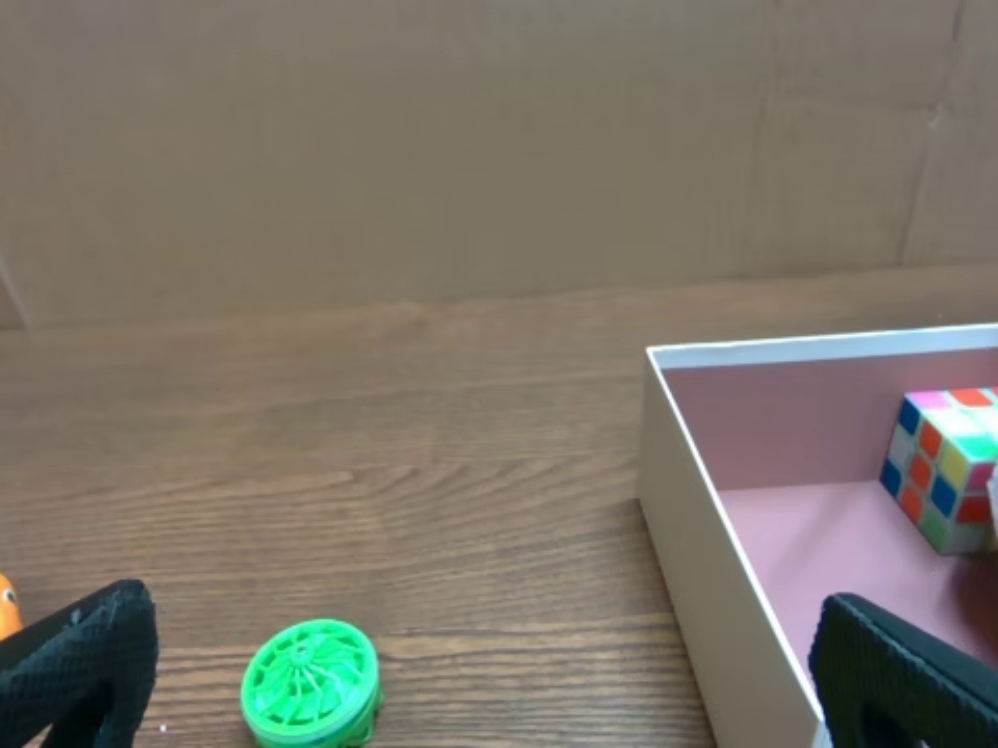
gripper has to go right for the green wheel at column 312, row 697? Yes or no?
No
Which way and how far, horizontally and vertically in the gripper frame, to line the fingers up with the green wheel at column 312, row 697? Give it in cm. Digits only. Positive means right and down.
-6.3, 14.1
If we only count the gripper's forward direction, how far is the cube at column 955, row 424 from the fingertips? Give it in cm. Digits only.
19.4
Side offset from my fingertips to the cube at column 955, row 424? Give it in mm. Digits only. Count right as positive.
213
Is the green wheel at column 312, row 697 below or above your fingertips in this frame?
Below
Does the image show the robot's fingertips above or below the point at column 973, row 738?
Above
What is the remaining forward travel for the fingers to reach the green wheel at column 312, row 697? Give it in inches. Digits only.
3.9
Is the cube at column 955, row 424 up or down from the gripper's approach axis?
down
